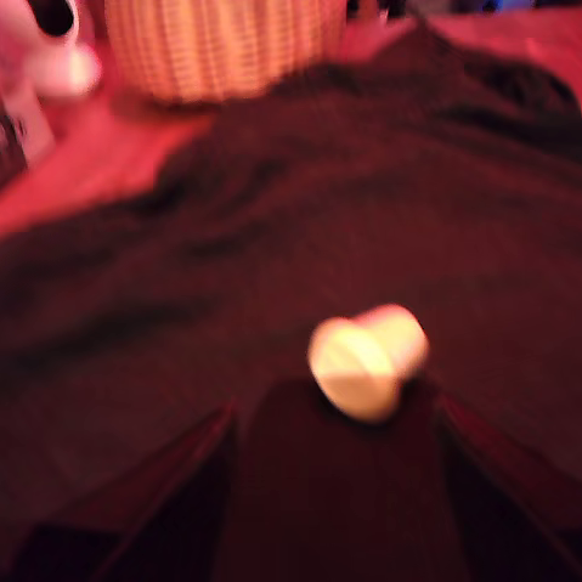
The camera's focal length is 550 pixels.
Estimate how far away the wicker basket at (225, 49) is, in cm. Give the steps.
Real size ≈ 20.1 cm
Edges: (113, 50), (335, 50)
Apparent size = 335 - 113 = 222 px
Depth = focal length × real size / apparent size = 550 × 20.1 / 222 = 49.8 cm
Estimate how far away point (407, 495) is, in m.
0.19
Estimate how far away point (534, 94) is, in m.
0.35
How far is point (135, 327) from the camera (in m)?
0.26
